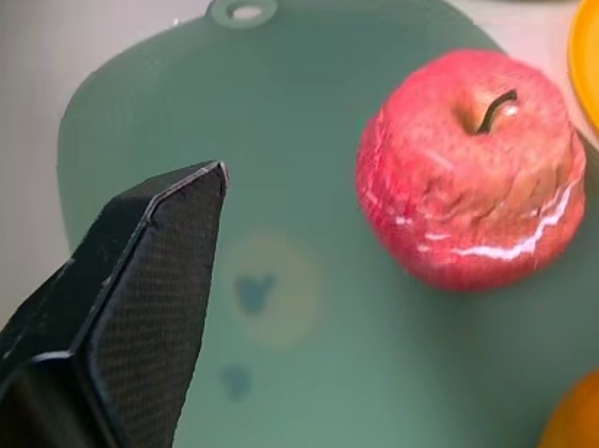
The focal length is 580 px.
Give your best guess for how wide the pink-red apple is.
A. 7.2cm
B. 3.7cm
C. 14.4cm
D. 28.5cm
A
